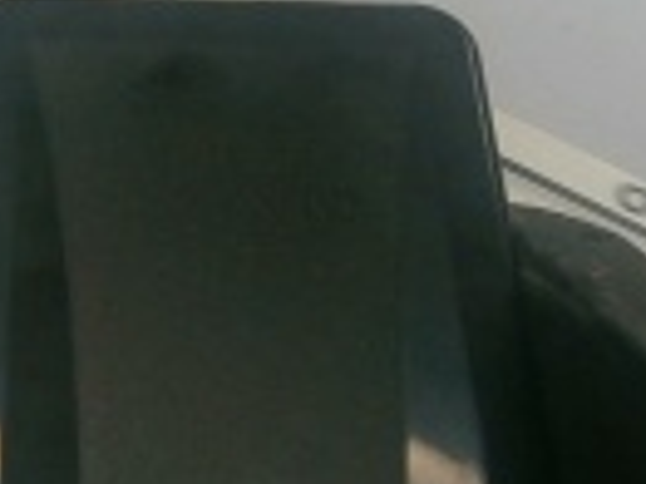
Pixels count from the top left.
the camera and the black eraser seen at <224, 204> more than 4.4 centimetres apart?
yes
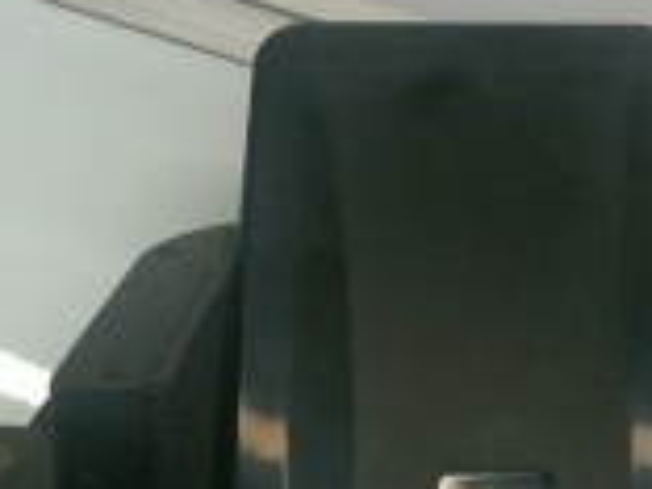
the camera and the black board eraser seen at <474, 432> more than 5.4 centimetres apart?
yes
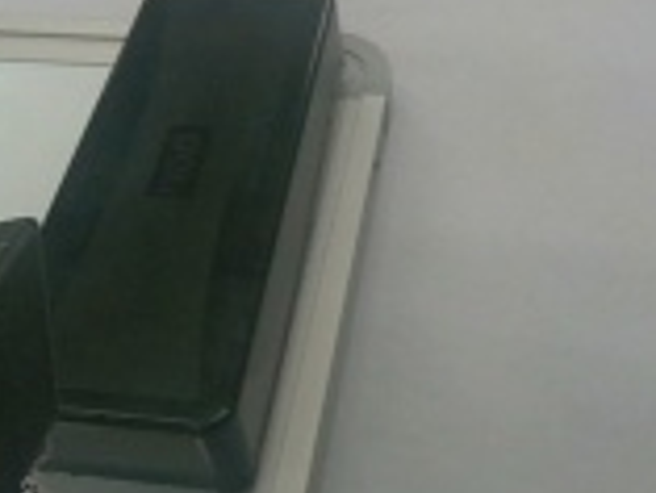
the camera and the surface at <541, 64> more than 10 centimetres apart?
yes
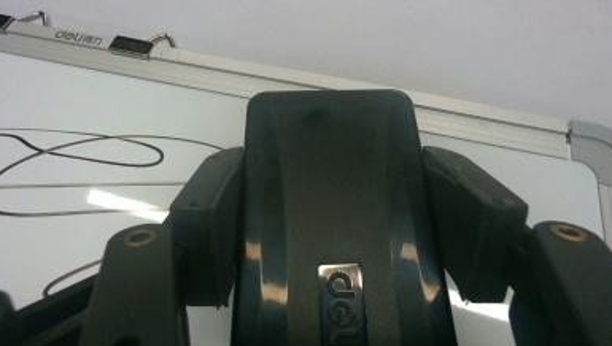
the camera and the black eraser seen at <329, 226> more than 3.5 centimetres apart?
yes
